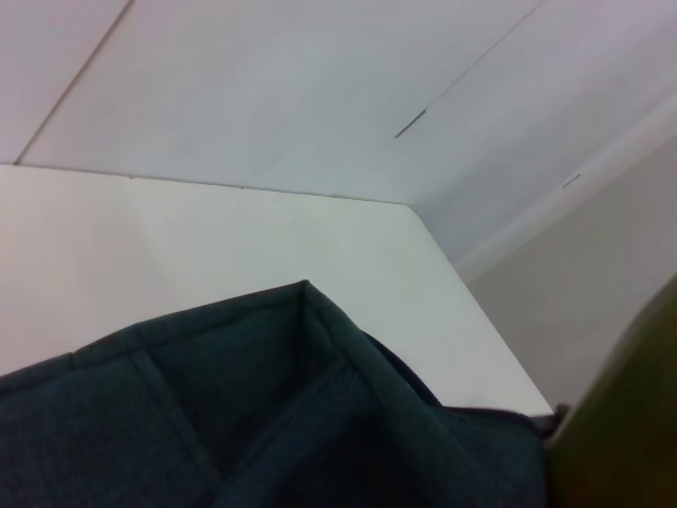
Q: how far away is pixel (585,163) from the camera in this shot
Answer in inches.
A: approx. 46.0 inches
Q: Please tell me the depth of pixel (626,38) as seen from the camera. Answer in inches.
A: approx. 29.7 inches
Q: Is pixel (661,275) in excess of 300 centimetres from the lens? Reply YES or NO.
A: NO
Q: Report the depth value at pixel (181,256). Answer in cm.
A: approx. 47.8 centimetres
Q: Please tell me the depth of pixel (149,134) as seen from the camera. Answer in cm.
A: approx. 45.8 centimetres
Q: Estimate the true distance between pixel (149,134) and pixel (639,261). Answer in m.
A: approx. 1.203 metres
